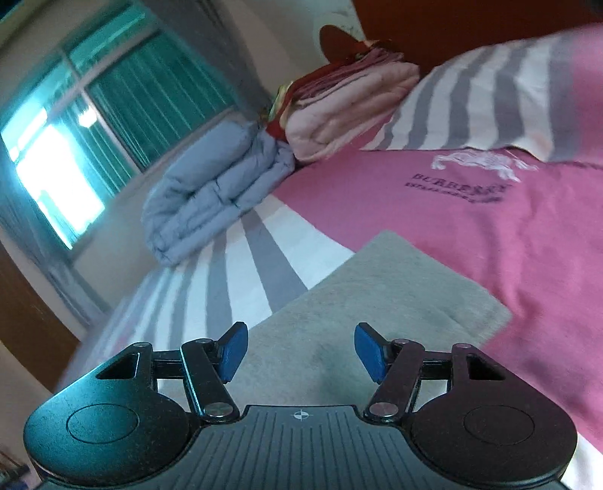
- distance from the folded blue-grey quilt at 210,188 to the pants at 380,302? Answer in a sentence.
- The 3D distance between the folded blue-grey quilt at 210,188 and the pants at 380,302 comes to 70.1 cm.
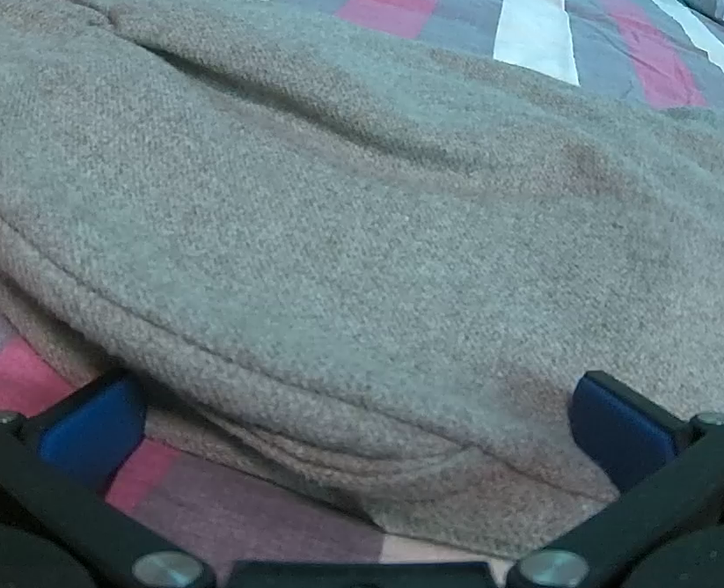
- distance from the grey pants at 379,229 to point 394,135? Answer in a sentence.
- The 3D distance between the grey pants at 379,229 and point 394,135 comes to 4.1 cm.
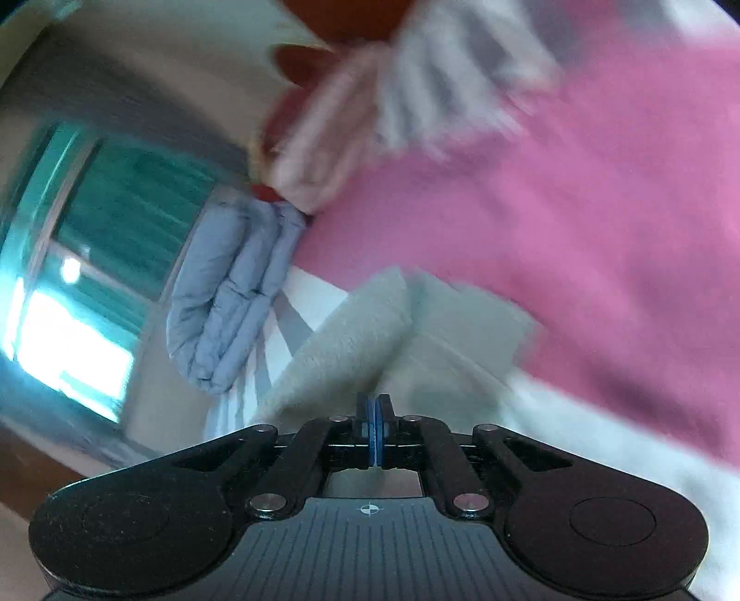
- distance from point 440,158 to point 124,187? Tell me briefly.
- The 3D distance between point 440,158 and point 124,187 comes to 181.2 cm.
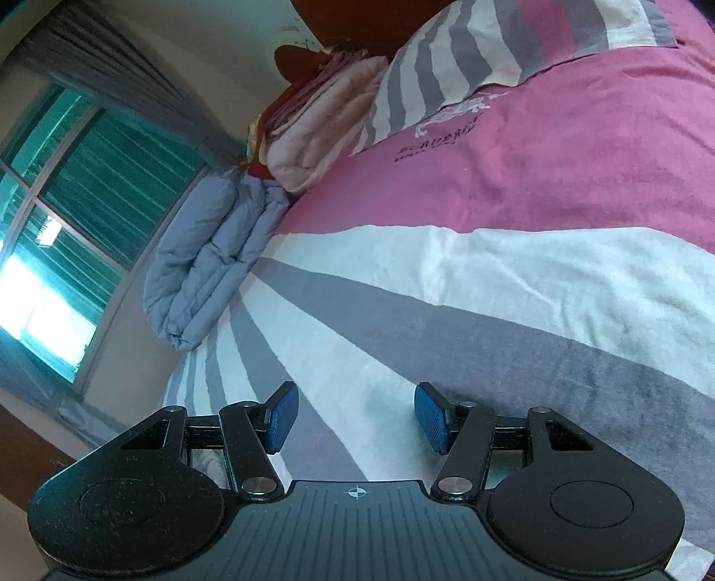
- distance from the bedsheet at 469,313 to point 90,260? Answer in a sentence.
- The 3D distance between the bedsheet at 469,313 and point 90,260 comes to 194.8 cm.
